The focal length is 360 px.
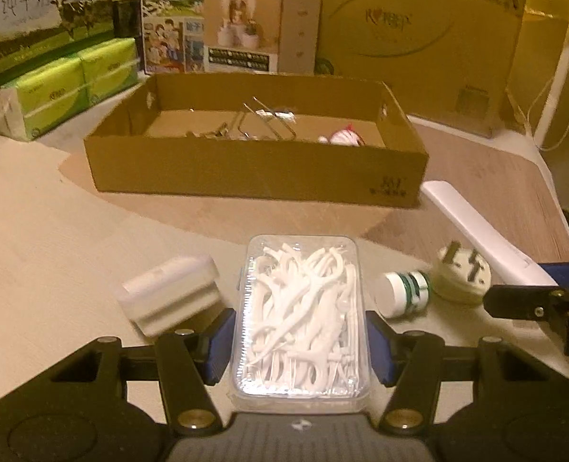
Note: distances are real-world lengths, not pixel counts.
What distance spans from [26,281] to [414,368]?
30.9cm

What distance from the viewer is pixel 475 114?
50.0cm

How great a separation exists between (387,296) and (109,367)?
20.1 centimetres

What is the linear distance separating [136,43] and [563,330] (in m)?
0.804

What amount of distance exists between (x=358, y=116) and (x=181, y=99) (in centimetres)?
26.6

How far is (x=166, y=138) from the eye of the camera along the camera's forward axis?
0.988 feet

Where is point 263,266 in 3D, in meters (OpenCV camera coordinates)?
(-0.009, 0.016, 0.157)

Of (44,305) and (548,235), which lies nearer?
(44,305)

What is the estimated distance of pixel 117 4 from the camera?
0.565 meters

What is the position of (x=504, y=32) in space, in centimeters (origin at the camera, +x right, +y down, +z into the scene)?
(32.7, -30.3, 39.6)

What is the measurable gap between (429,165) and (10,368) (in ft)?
1.606

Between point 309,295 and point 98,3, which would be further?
point 98,3

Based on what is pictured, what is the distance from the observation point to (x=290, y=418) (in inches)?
2.41

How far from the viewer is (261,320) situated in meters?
0.139

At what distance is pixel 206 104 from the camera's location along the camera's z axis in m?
0.496

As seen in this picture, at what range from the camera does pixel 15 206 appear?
12.72 inches

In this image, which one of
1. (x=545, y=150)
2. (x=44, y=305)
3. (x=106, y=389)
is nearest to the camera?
(x=106, y=389)

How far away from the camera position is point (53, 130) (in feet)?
1.522

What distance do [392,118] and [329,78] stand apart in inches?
4.43

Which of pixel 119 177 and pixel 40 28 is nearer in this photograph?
pixel 119 177

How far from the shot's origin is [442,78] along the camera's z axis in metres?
0.488

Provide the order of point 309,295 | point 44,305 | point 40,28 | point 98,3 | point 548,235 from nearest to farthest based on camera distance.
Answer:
point 309,295
point 44,305
point 548,235
point 40,28
point 98,3

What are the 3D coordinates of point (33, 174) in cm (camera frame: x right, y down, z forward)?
(-32.8, -7.3, 37.2)
